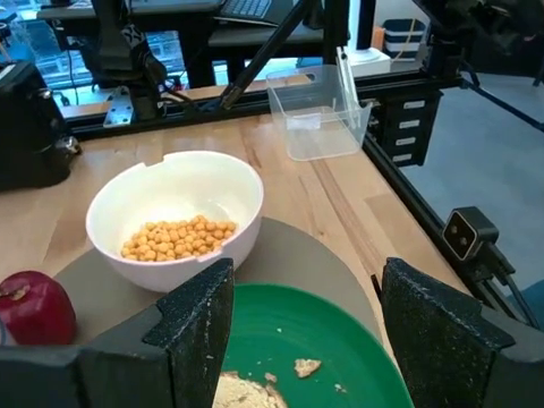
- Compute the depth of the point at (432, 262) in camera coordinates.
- Depth: 41.7 centimeters.
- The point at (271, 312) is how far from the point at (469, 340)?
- Around 30.3 centimeters.
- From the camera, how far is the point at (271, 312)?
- It's roughly 35.3 centimeters from the lens.
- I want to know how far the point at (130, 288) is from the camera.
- 40.8 centimeters from the camera.
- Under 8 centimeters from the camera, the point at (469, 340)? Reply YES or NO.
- YES
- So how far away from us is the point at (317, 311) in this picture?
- About 34.0 centimeters from the camera.
